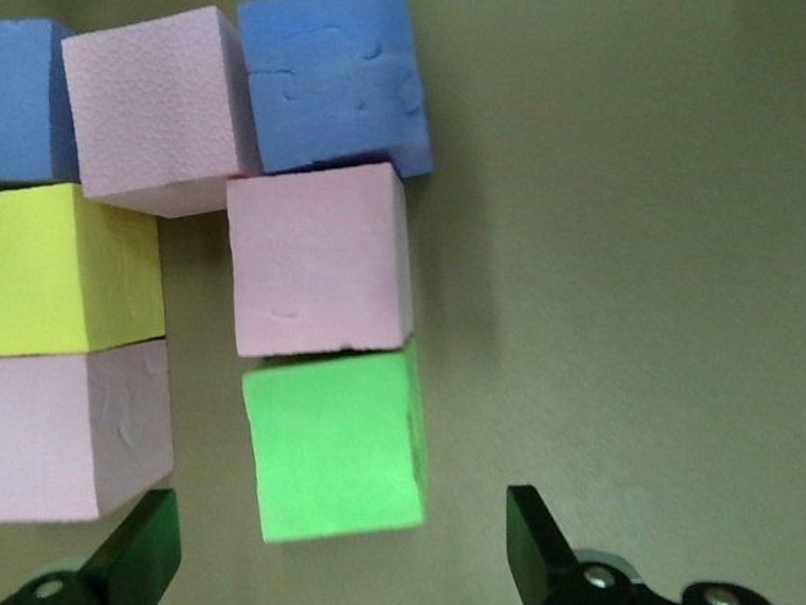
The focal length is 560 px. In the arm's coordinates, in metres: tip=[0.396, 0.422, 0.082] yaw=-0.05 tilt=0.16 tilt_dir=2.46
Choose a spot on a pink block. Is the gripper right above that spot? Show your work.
Pink block: at (317, 239)
Spot straight below the gripper: (359, 462)
Offset right in the picture ≈ -0.014 m
Offset up in the picture ≈ 0.077 m
Picture right, in the arm's axes = (cos(yaw), sin(yaw)) = (cos(-0.05), sin(-0.05)) = (0.999, -0.050)
Picture up, in the arm's axes = (-sin(yaw), cos(yaw)) = (0.050, 0.999)
Move = offset right · picture right + offset up · picture up = -0.014 · (0.999, -0.050) + 0.077 · (0.050, 0.999) = (-0.010, 0.078) m
Target = tip + move = (0.396, 0.422) + (-0.010, 0.078) = (0.386, 0.500) m
Length of the move = √((-0.010)² + 0.078²) = 0.079 m
Lined up (within 0.02 m)? 0.079 ≥ 0.02, so no
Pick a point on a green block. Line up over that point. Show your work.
Green block: at (337, 424)
Spot straight below the gripper: (359, 462)
Offset right in the picture ≈ -0.008 m
Offset up in the picture ≈ 0.013 m
Picture right, in the arm's axes = (cos(yaw), sin(yaw)) = (cos(-0.05), sin(-0.05)) = (0.999, -0.050)
Picture up, in the arm's axes = (-sin(yaw), cos(yaw)) = (0.050, 0.999)
Move = offset right · picture right + offset up · picture up = -0.008 · (0.999, -0.050) + 0.013 · (0.050, 0.999) = (-0.007, 0.013) m
Target = tip + move = (0.396, 0.422) + (-0.007, 0.013) = (0.389, 0.435) m
Length of the move = √((-0.007)² + 0.013²) = 0.015 m
Lined up to begin with (within 0.02 m)? 0.015 < 0.02, so yes
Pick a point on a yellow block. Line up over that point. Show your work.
Yellow block: at (49, 270)
Spot straight below the gripper: (359, 462)
Offset right in the picture ≈ -0.117 m
Offset up in the picture ≈ 0.068 m
Picture right, in the arm's axes = (cos(yaw), sin(yaw)) = (cos(-0.05), sin(-0.05)) = (0.999, -0.050)
Picture up, in the arm's axes = (-sin(yaw), cos(yaw)) = (0.050, 0.999)
Move = offset right · picture right + offset up · picture up = -0.117 · (0.999, -0.050) + 0.068 · (0.050, 0.999) = (-0.113, 0.074) m
Target = tip + move = (0.396, 0.422) + (-0.113, 0.074) = (0.283, 0.496) m
Length of the move = √((-0.113)² + 0.074²) = 0.135 m
Lined up to begin with (within 0.02 m)? 0.135 ≥ 0.02, so no
